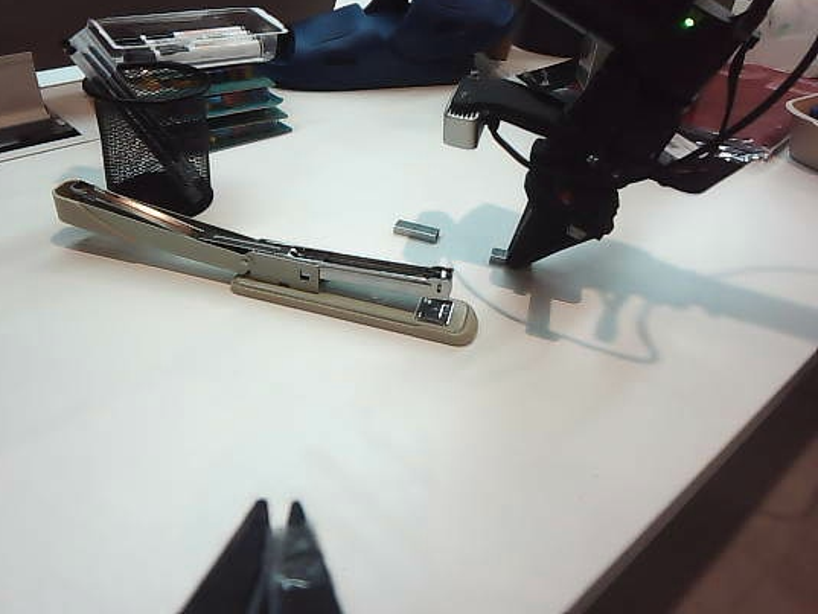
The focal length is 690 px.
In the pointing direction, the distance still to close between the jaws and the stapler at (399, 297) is 30.3 cm.
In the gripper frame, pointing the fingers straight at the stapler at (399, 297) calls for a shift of 4.2 cm to the right and 15.8 cm down.
